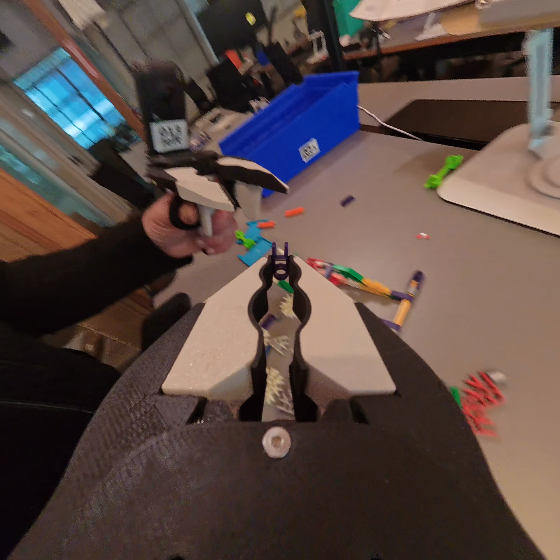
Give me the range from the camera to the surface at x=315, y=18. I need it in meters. 2.271 m.
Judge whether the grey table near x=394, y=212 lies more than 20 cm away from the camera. Yes.
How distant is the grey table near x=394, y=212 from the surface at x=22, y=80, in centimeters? 668.5 cm.
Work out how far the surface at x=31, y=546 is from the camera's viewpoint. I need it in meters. 0.040 m.
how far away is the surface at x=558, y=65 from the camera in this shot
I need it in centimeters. 148.6 cm.
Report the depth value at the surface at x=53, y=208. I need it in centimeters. 61.0 cm.
